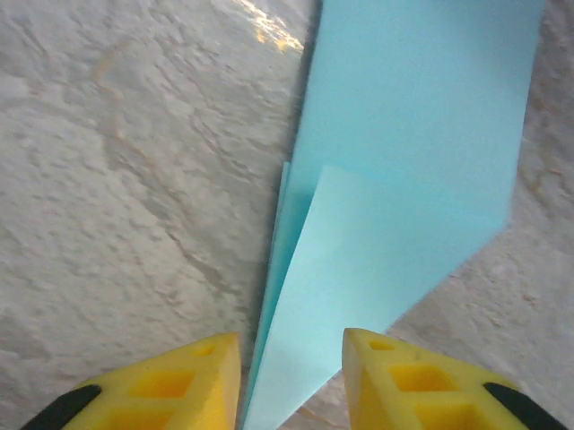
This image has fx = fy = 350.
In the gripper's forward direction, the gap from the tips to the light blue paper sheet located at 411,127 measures sixty-four millimetres.
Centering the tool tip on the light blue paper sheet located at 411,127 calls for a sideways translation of forty-five millimetres right.
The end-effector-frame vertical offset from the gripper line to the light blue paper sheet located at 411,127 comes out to forty-six millimetres up.
